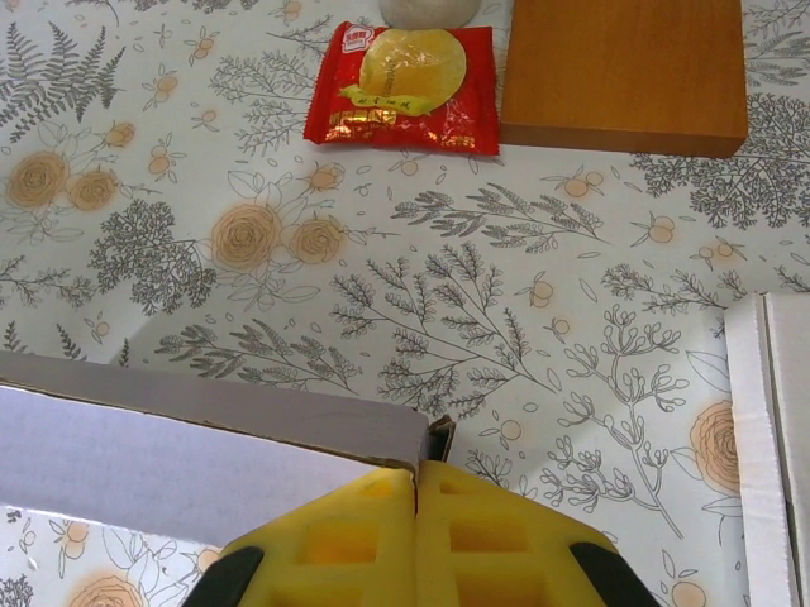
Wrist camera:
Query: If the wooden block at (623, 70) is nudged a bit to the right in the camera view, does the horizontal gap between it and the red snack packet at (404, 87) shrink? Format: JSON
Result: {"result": "no"}
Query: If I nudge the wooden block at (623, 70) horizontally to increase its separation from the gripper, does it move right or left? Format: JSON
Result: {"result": "right"}
